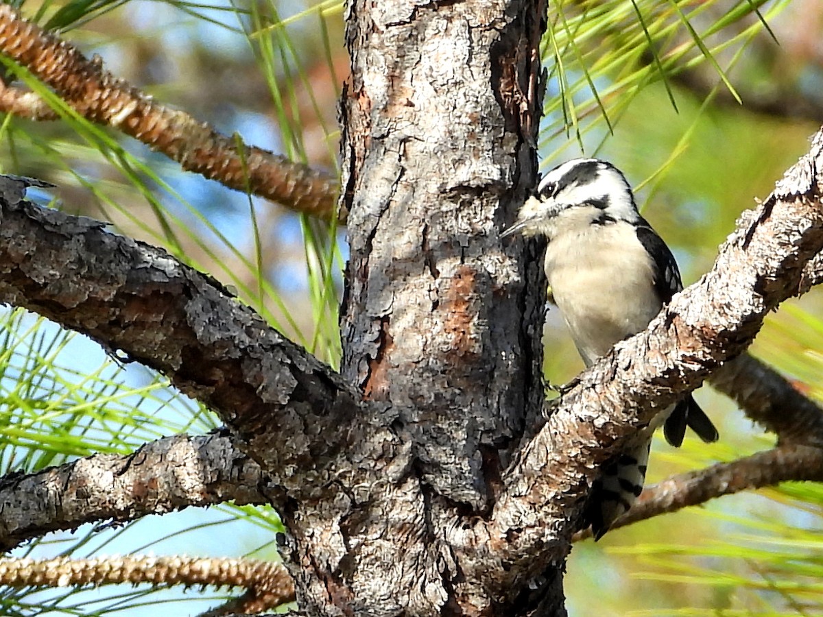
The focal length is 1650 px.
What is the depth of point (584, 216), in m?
0.63
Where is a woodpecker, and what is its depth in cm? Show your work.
Position in the image: (606, 297)
Endpoints: (580, 159), (636, 498)
Apparent size = √((636 − 580)² + (498 − 159)²) = 344 px
Actual size ≈ 12.8 cm
Depth = focal length × actual size ÷ apparent size = 1650 × 12.8 ÷ 344 = 61.4 cm
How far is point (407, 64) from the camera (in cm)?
51.2
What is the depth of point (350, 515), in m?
0.46
